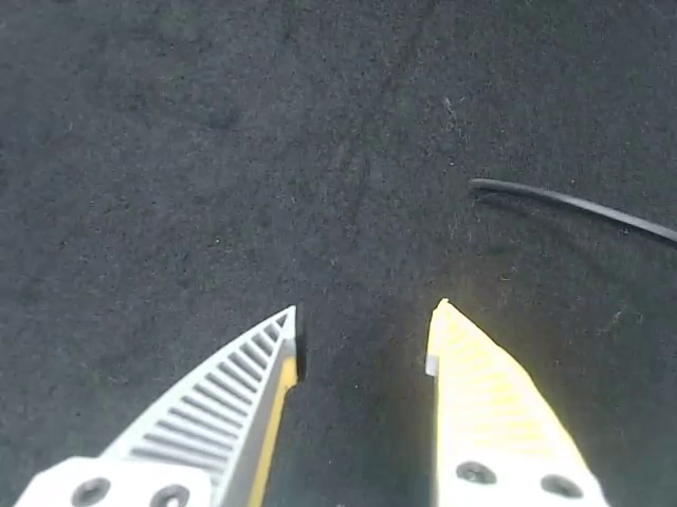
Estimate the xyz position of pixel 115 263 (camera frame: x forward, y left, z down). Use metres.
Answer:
(0.179, 0.078, 0.006)

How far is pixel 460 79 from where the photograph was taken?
0.221 m

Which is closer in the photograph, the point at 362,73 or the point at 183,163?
the point at 183,163

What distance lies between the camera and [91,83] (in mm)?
198

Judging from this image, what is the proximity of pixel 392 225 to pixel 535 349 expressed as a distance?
73 mm

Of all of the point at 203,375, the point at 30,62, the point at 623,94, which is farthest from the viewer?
the point at 623,94

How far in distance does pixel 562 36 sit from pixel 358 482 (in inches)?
8.75

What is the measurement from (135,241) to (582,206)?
185 millimetres

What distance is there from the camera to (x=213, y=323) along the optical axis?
17.7 cm

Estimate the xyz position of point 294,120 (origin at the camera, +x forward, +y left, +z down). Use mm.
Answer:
(204, 14, -54)

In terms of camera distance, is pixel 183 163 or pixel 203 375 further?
pixel 183 163

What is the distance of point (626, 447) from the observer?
0.597ft

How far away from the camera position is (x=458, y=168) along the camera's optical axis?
0.207 metres

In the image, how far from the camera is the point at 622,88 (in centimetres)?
23.1

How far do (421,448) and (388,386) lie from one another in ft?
0.079

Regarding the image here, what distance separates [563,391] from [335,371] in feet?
0.289

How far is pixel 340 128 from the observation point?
206 millimetres

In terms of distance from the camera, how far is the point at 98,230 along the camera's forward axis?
18.2cm

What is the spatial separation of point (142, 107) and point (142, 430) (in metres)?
0.151

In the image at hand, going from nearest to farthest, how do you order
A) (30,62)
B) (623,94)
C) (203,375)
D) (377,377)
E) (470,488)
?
(470,488) → (203,375) → (377,377) → (30,62) → (623,94)

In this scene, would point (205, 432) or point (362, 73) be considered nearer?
point (205, 432)

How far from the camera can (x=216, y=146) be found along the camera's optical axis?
19.7cm

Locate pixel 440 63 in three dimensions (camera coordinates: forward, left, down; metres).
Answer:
(0.222, -0.052, -0.085)
